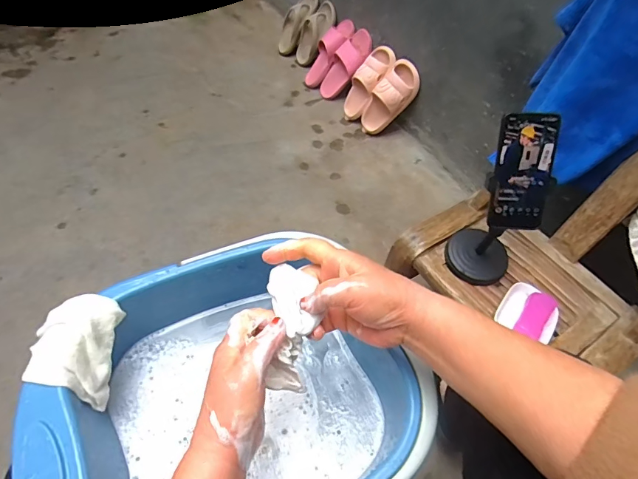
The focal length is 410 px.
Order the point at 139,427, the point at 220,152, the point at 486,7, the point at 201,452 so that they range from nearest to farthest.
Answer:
the point at 201,452 < the point at 139,427 < the point at 486,7 < the point at 220,152

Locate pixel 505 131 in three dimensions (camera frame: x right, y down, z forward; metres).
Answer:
(0.261, -0.150, 0.580)

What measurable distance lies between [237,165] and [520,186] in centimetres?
84.7

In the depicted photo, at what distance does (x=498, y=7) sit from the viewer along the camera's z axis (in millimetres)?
886

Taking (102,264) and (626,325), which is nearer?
(626,325)

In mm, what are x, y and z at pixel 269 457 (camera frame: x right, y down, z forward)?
(-54, 237, 451)

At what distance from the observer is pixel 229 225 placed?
3.589 feet

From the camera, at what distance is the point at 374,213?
3.812 feet

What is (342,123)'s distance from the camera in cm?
139.9

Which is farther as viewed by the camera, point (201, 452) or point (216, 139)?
point (216, 139)

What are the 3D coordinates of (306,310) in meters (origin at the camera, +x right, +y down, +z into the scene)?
(-0.011, 0.061, 0.358)

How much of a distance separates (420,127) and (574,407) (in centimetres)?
112.4

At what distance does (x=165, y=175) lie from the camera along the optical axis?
123.2 cm

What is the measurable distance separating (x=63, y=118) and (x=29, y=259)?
0.597 m

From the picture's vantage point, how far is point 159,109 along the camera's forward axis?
1.399 m

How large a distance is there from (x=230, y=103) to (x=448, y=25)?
747mm

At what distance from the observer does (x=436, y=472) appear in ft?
2.608

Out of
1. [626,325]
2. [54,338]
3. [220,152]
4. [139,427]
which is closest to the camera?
[54,338]

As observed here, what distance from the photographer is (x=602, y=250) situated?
764mm

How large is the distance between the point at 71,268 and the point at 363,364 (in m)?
0.821

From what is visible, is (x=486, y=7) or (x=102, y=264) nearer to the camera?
(x=486, y=7)

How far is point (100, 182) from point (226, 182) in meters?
0.361

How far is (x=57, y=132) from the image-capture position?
4.345 feet
